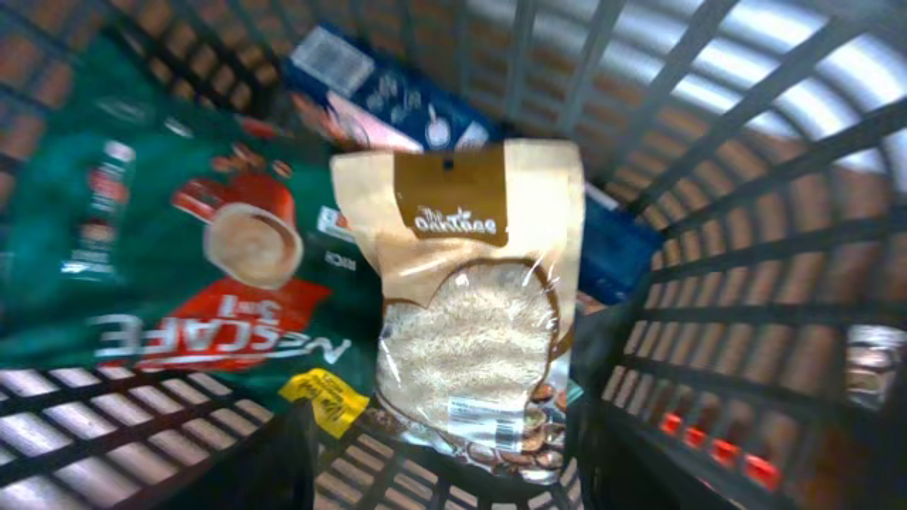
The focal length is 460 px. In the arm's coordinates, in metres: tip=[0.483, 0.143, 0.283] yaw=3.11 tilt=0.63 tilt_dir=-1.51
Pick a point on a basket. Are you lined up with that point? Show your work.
Basket: pixel (726, 101)
Where the gripper would land, going straight down: (469, 370)
Offset right in the image ≈ 0.116 m
Offset up in the image ≈ 0.123 m
Image right, in the arm's axes = (cos(yaw), sin(yaw)) = (cos(3.11), sin(3.11)) = (-1.000, 0.032)
Image up, in the arm's axes = (-sin(yaw), cos(yaw)) = (-0.032, -1.000)
Move = offset right * image right + offset up * image up = 0.116 * (-1.000, 0.032) + 0.123 * (-0.032, -1.000) = (-0.120, -0.119) m
New position = tip + move = (0.483, 0.143) + (-0.120, -0.119) = (0.363, 0.024) m
Length of the move = sqrt((-0.120)^2 + (-0.119)^2) = 0.169 m
Lined up (within 0.02 m)? 0.169 >= 0.02, so no
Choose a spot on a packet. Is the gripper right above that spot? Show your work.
Packet: pixel (464, 218)
Where the gripper would land, going straight down: (469, 370)
Offset right in the image ≈ -0.003 m
Offset up in the image ≈ 0.093 m
Image right, in the arm's axes = (cos(yaw), sin(yaw)) = (cos(3.11), sin(3.11)) = (-1.000, 0.032)
Image up, in the arm's axes = (-sin(yaw), cos(yaw)) = (-0.032, -1.000)
Move = offset right * image right + offset up * image up = -0.003 * (-1.000, 0.032) + 0.093 * (-0.032, -1.000) = (0.000, -0.093) m
New position = tip + move = (0.483, 0.143) + (0.000, -0.093) = (0.483, 0.050) m
Length of the move = sqrt(0.000^2 + (-0.093)^2) = 0.093 m
Lined up (within 0.02 m)? 0.093 >= 0.02, so no
